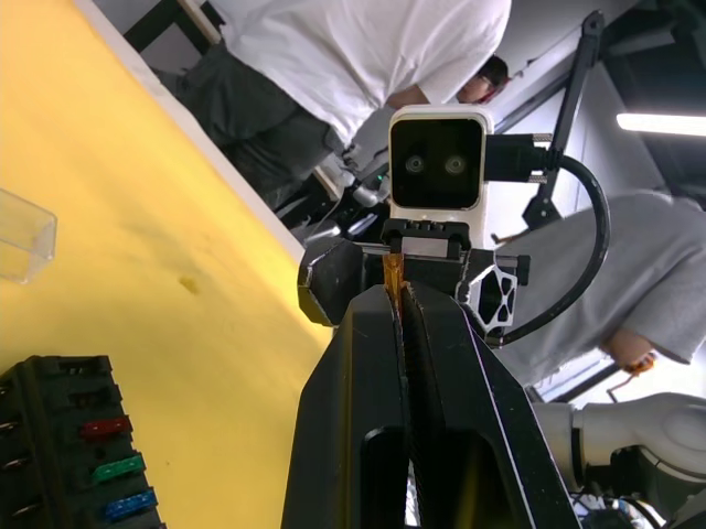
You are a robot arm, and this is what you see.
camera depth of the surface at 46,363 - 18 cm.
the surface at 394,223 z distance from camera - 20 cm.
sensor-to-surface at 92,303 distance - 25 cm.
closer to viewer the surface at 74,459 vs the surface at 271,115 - The surface at 74,459.
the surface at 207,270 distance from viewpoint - 39 cm.
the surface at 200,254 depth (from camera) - 39 cm.
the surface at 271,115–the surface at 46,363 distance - 86 cm.
